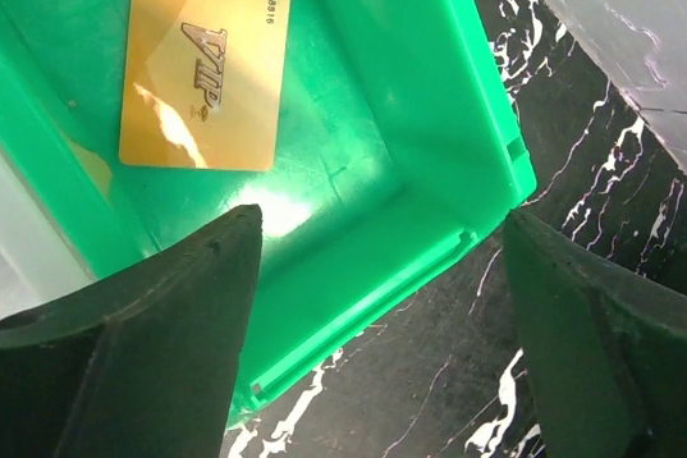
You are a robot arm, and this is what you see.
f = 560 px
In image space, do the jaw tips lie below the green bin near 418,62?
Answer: Yes.
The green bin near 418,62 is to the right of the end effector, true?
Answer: Yes.
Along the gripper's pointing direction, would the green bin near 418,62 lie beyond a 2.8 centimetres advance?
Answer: Yes.
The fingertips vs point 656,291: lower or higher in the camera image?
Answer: Higher.
